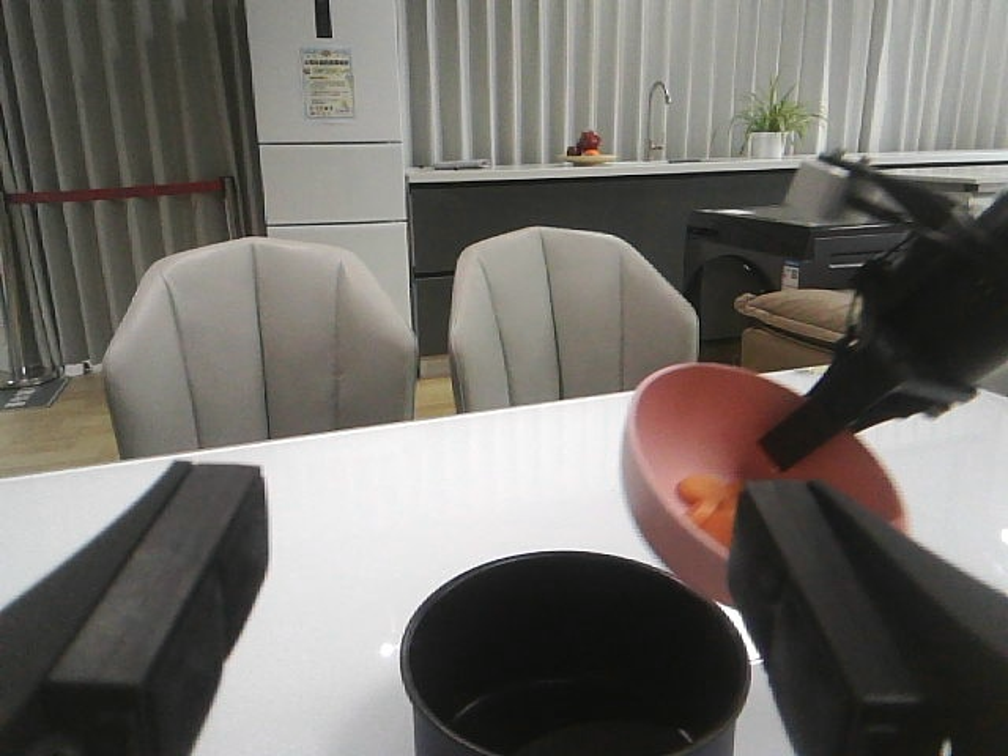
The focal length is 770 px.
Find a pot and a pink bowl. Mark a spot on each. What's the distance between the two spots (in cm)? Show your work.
Pot: at (547, 652), depth ≈ 46.6 cm
Pink bowl: at (701, 416), depth ≈ 39.4 cm
Gap in the image plane ≈ 16.6 cm
Depth gap = 46.6 - 39.4 = 7.2 cm
Straight-line distance = sqrt(gap in the image plane^2 + depth gap^2) = sqrt(16.6^2 + 7.2^2) = 18.1 cm
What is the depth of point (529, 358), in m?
1.430
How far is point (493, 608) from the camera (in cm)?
44.9
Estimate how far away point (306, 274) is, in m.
1.334
